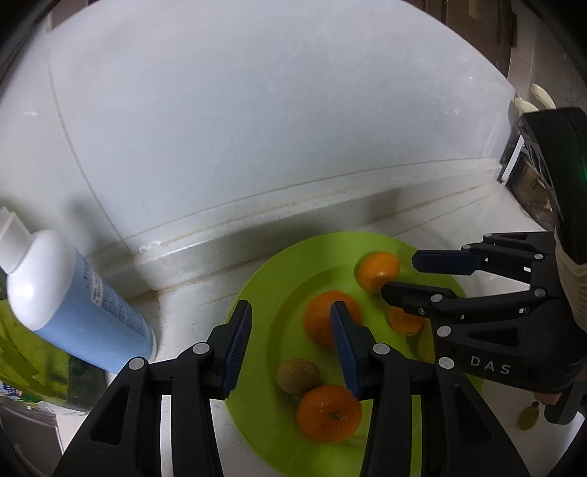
the green plate near (272, 294) depth from viewpoint	0.177 m
camera-to-pixel (162, 232) distance	0.167 m
the brown kiwi near (297, 374) distance to camera	0.126 m
pixel (425, 151) farther than the orange near (323, 316) by	0.076 m
pixel (482, 258) depth from viewpoint	0.116 m
depth at pixel (140, 115)	0.097 m
